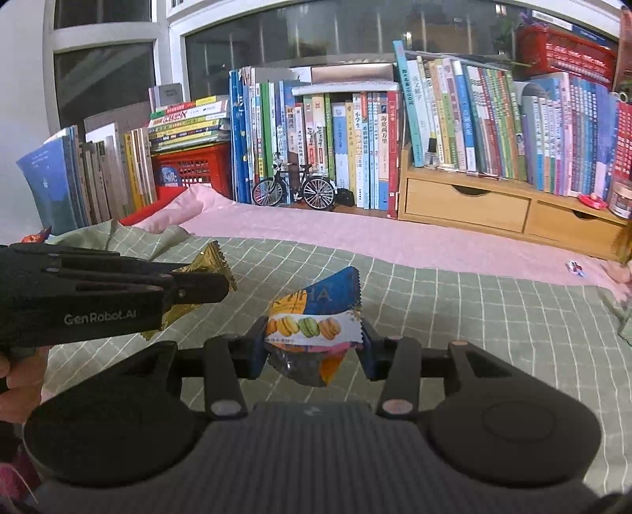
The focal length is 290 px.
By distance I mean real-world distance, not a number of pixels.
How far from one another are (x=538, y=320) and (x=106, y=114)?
1.019 meters

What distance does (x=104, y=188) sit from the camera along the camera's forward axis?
1.644 feet

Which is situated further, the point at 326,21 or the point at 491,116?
the point at 326,21

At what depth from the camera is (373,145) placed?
51.5cm

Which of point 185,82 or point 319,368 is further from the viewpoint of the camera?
point 185,82

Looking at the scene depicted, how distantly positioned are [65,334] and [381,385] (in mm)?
226

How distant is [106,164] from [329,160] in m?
0.482

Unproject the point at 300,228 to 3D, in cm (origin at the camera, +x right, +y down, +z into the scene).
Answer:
(-1.9, -3.9, 50.0)

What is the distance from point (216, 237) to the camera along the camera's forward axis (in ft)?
1.573

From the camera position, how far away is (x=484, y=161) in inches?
18.33

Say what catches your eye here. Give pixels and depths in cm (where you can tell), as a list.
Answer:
- gold wrapper (205, 261): 18.0 cm
- small candy wrapper (574, 266)

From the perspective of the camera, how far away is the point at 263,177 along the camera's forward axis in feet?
1.962

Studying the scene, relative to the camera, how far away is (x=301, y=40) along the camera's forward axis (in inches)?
26.72

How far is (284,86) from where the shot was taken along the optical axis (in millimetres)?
503

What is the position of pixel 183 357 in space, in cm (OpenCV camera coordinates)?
(-4.1, 3.3, 8.3)

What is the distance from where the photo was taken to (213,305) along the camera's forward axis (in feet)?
1.077

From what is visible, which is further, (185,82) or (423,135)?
(185,82)

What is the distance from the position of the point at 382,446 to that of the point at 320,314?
3.15 inches
